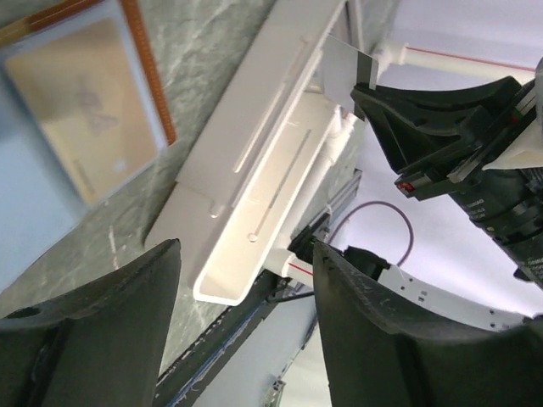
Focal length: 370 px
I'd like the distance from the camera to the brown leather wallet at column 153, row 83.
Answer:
Around 22 cm.
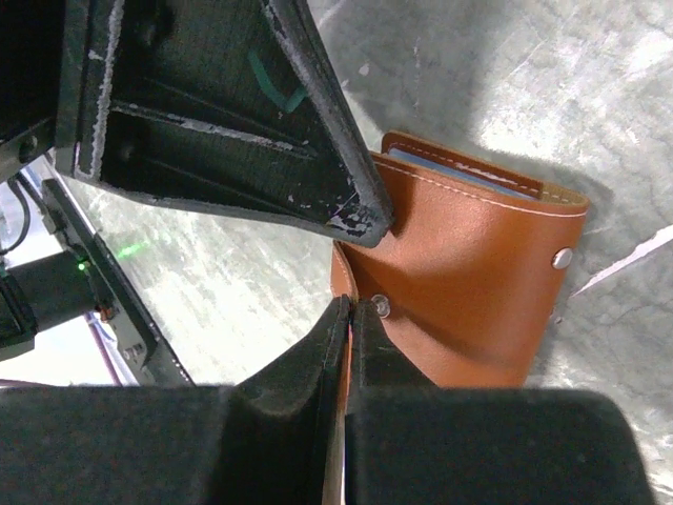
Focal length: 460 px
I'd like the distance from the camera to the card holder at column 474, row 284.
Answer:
Around 13 cm.
